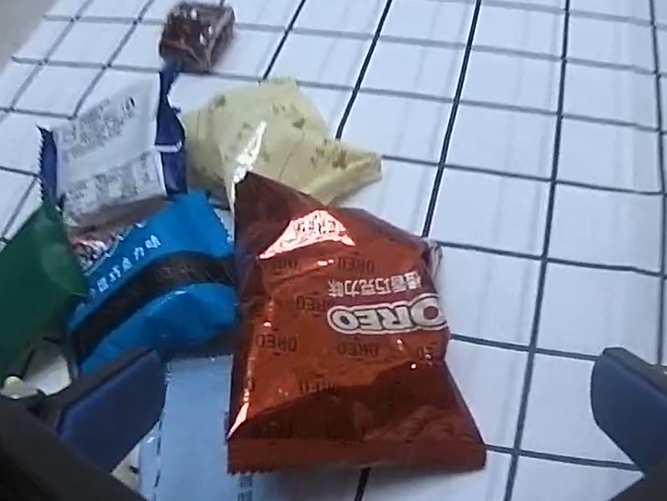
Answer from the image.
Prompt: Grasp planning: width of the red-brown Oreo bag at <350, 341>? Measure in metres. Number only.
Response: 0.063

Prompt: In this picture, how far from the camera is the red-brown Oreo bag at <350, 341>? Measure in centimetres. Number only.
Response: 19.4

